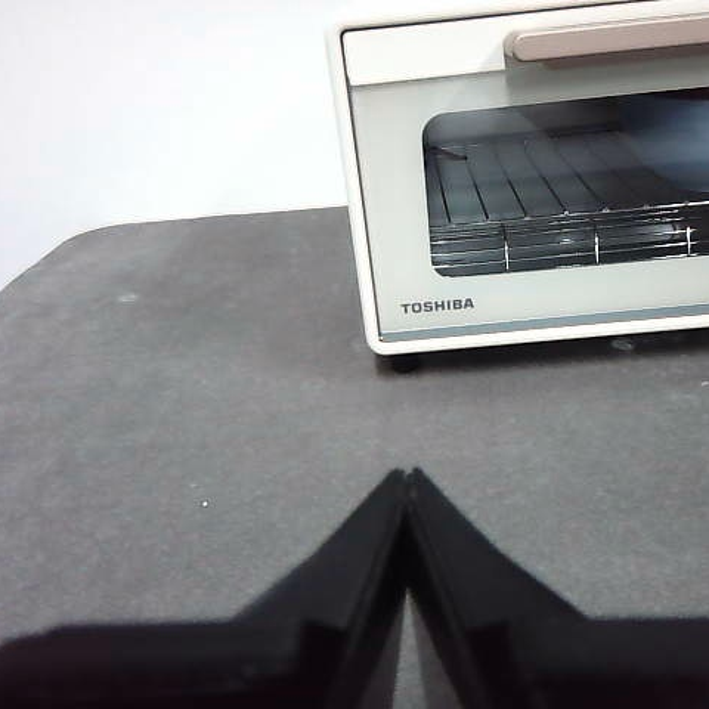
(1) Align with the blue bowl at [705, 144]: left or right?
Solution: Easy: right.
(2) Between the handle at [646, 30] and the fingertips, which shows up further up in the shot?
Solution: In the shot, the handle at [646, 30] appears further up.
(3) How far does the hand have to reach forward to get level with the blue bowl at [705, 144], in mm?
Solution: 250 millimeters ahead.
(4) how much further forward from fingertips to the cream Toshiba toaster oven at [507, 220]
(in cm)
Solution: 25.6 centimeters from the fingertips.
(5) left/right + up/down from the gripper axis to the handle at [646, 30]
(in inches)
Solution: It's 4.1 inches right and 4.0 inches up.
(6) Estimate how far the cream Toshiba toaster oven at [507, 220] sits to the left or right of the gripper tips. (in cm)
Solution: Best guess: 5.3 centimeters right.
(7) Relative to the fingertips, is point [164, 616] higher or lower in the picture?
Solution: In the picture, point [164, 616] appears lower than the fingertips.
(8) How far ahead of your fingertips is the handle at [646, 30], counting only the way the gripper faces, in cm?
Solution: Still 22.0 centimeters.
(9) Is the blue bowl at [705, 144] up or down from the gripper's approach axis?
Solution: Move up.
